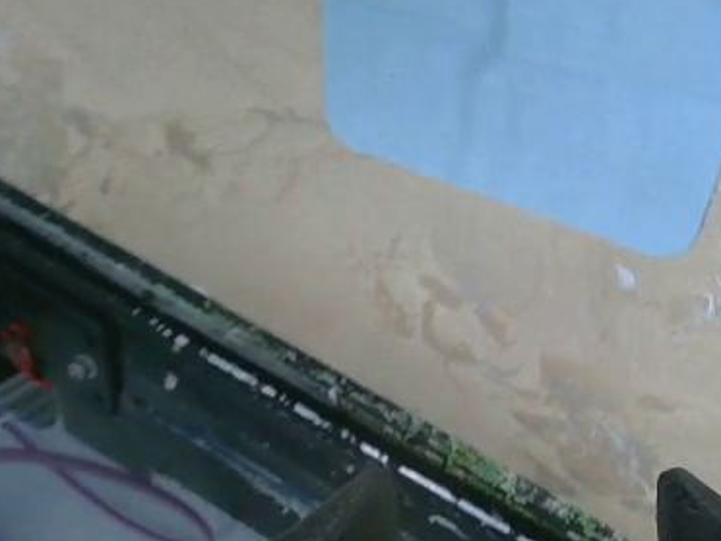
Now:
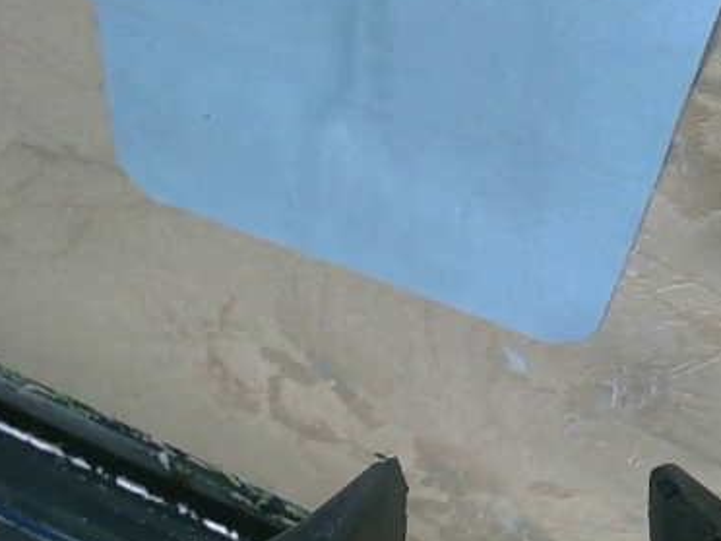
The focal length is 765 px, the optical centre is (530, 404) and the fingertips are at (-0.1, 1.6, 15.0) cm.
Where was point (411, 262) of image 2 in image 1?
[542, 189]
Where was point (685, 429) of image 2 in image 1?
out of view
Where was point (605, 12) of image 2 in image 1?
out of view
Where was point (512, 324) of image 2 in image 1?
[623, 242]
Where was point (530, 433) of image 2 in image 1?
[637, 347]
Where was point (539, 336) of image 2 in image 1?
[646, 251]
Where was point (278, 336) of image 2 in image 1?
[433, 264]
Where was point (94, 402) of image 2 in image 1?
[284, 334]
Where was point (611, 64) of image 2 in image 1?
[702, 4]
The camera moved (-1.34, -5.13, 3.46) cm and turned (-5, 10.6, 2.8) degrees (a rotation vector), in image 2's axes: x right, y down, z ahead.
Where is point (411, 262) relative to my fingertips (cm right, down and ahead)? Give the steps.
Match in image 1: (542, 189)
Lens distortion: small
With the camera's turn undone = (542, 189) rotated by (5, -10.6, -2.8) degrees = (385, 114)
Disparity in y = 114 - 262 = -148 px
Pixels from centre = 114 - 404 = -290 px
Depth = (focal length * move down - pixels from centre * move ahead) / disparity = (765 * (-5.13) - (-290) * 3.46) / (-148) = (-3924.45 - (-1003.4)) / (-148) = -2921.05 / (-148) = 19.7 cm
Right of the camera = (x - centre x) * depth / focal length = (411 - 530) * 19.7 / 765 = -3.1 cm
Down from the camera = (y - centre y) * depth / focal length = (262 - 404) * 19.7 / 765 = -3.7 cm
Offset = (right, down, depth) - fingertips = (-3.1, -3.7, 19.7) - (-0.1, 1.6, 15.0) = (-3.0, -5.3, 4.7) cm
Between the fingers? no
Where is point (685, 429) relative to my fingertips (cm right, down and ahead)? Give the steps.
Match in image 1: out of view, so can't triangulate
Estimated depth ≈ 20.9 cm
Right of the camera = (x - centre x) * depth / focal length = (685 - 530) * 20.9 / 765 = 4.2 cm
Down from the camera = (y - centre y) * depth / focal length = (429 - 404) * 20.9 / 765 = 0.7 cm
Offset = (right, down, depth) - fingertips = (4.2, 0.7, 20.9) - (-0.1, 1.6, 15.0) = (4.3, -0.9, 5.9) cm
Between the fingers? no
